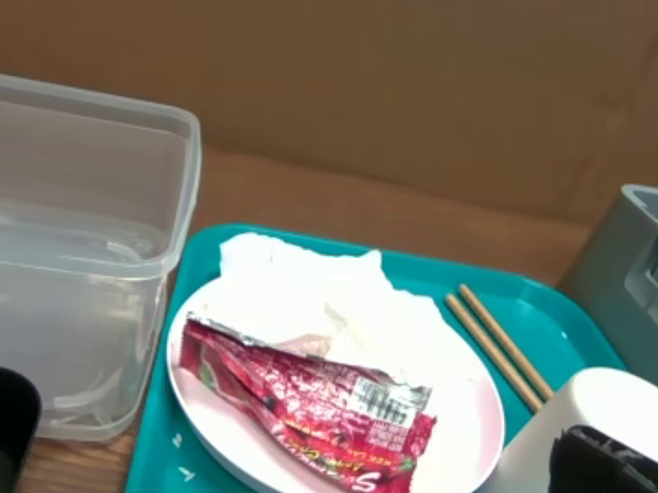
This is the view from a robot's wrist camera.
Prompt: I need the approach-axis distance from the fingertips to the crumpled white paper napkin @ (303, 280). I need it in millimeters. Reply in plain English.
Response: Looking down the gripper's axis, the fingertips are behind the crumpled white paper napkin @ (303, 280) by 253 millimeters.

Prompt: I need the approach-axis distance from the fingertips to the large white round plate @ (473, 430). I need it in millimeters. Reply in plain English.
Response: Looking down the gripper's axis, the fingertips are behind the large white round plate @ (473, 430) by 176 millimeters.

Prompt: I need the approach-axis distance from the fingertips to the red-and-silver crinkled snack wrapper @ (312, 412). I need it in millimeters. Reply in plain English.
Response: Looking down the gripper's axis, the fingertips are behind the red-and-silver crinkled snack wrapper @ (312, 412) by 151 millimeters.

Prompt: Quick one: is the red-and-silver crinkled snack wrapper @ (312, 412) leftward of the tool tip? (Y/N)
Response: N

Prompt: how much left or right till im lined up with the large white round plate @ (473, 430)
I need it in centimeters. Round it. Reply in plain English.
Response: The side offset from the fingertips to the large white round plate @ (473, 430) works out to 11 centimeters to the right.

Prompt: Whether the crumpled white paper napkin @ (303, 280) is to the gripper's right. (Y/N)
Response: Y

